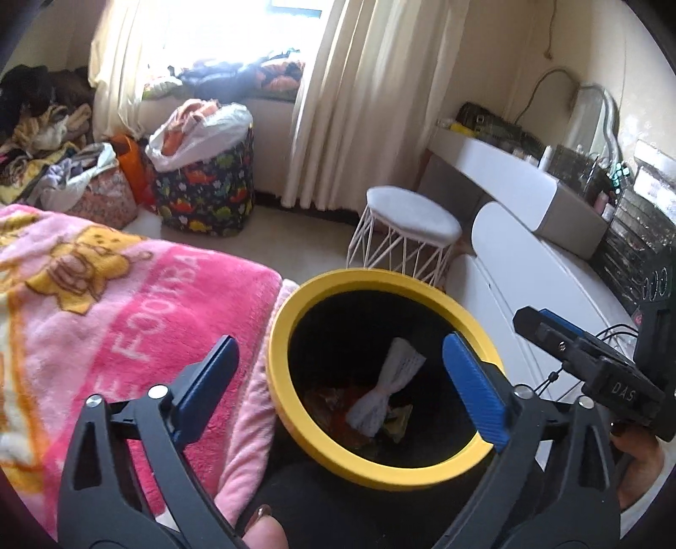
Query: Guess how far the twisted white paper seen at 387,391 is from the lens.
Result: Approximately 34.8 centimeters.
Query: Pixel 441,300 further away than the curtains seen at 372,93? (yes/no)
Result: No.
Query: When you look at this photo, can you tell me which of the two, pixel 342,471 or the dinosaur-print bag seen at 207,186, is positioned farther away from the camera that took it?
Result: The dinosaur-print bag seen at 207,186.
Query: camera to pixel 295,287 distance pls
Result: Approximately 38.9 centimeters.
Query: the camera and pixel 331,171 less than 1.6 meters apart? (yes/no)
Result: Yes.
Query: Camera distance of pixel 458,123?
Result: Approximately 106.5 centimeters.
